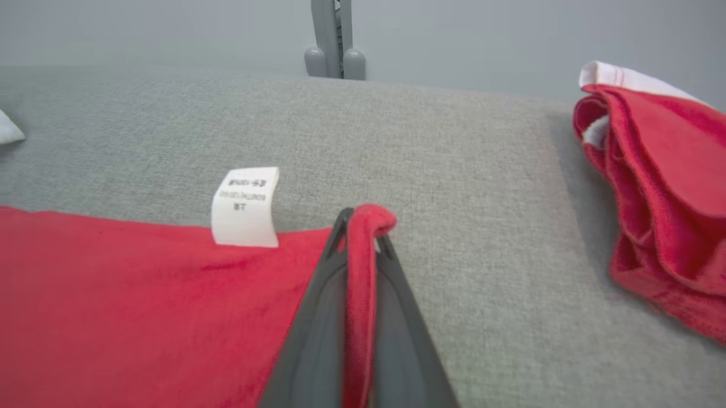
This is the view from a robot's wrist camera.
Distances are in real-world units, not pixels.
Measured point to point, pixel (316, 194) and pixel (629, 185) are 151 mm apart.
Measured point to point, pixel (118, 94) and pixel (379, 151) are 226 mm apart.
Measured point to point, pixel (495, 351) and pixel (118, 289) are 158 mm apart.
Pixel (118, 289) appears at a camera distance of 113 mm.
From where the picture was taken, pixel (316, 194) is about 154 mm away.
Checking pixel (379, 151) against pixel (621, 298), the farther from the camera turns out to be pixel (379, 151).
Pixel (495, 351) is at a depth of 109 mm.
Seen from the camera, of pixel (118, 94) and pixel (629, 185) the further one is pixel (118, 94).
